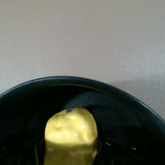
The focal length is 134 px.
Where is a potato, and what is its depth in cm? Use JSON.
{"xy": [70, 135], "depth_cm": 11.1}
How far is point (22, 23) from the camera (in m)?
0.183
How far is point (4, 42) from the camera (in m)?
0.187
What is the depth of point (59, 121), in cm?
11.8
